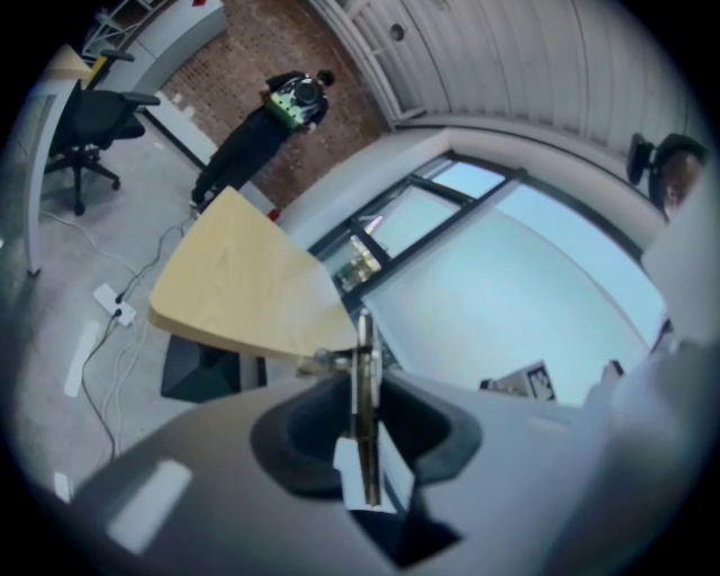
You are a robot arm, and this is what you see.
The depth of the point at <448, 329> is 0.90 m.
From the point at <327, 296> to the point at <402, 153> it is 1.76 m.
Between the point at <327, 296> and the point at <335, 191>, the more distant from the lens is the point at <335, 191>.
